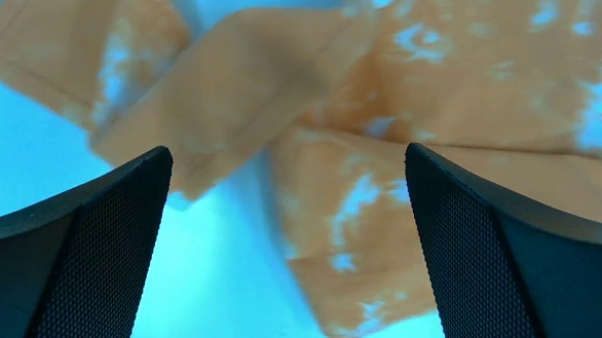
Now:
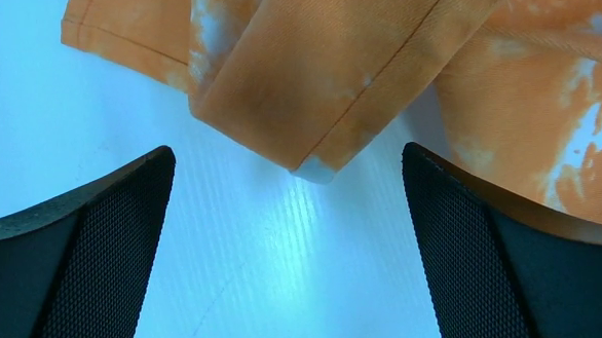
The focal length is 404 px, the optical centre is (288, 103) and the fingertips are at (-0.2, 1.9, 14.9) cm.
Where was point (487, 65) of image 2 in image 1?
[298, 143]
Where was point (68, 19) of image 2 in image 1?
out of view
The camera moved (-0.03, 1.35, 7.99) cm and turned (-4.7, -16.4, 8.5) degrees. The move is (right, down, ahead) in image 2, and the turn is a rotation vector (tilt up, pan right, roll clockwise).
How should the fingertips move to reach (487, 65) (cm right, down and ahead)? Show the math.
Same point in image 1: (298, 143)
Lens distortion: small
With the camera's turn undone = (298, 143) rotated by (4.7, 16.4, -8.5) degrees = (421, 100)
Disparity in x = 421 − 487 = -66 px
Pixels from centre = 421 − 288 = 133 px
Depth = (focal length × move right − pixels from centre × move ahead) / disparity = (404 × (-0.03) − 133 × 7.99) / (-66) = (-12.12 − 1062.67) / (-66) = -1074.79 / (-66) = 16.3 cm
Right of the camera = (x − centre x) × depth / focal length = (487 − 288) × 16.3 / 404 = 8.0 cm
Down from the camera = (y − centre y) × depth / focal length = (65 − 103) × 16.3 / 404 = -1.5 cm
From the fingertips = (right, down, depth) − fingertips = (8.0, -1.5, 16.3) − (-0.2, 1.9, 14.9) = (8.2, -3.4, 1.4) cm
Between the fingers? no
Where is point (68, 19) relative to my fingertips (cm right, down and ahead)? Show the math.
Same point in image 1: out of view, so can't triangulate
Estimated depth ≈ 25.3 cm
Right of the camera = (x − centre x) × depth / focal length = (68 − 288) × 25.3 / 404 = -13.8 cm
Down from the camera = (y − centre y) × depth / focal length = (19 − 103) × 25.3 / 404 = -5.3 cm
From the fingertips = (right, down, depth) − fingertips = (-13.8, -5.3, 25.3) − (-0.2, 1.9, 14.9) = (-13.6, -7.2, 10.4) cm
Between the fingers? no
